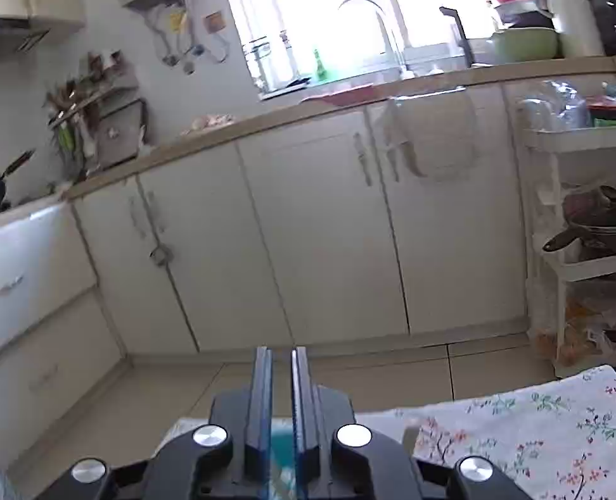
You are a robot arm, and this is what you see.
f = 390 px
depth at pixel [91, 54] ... 1568 mm
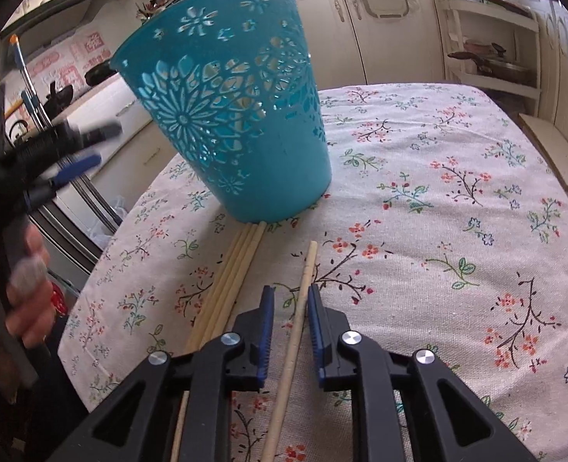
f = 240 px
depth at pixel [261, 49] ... 94 mm
